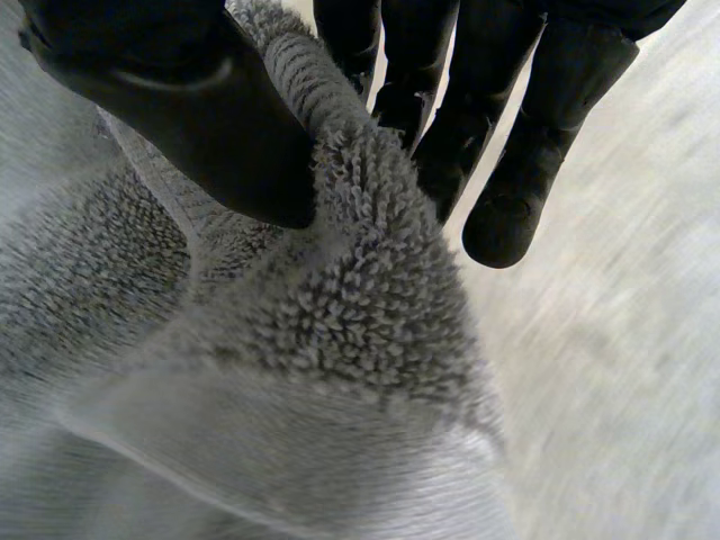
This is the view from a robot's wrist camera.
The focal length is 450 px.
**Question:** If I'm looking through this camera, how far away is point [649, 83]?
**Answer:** 22.6 inches

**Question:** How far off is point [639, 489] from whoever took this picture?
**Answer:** 17.8 inches

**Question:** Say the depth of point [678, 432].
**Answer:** 18.0 inches

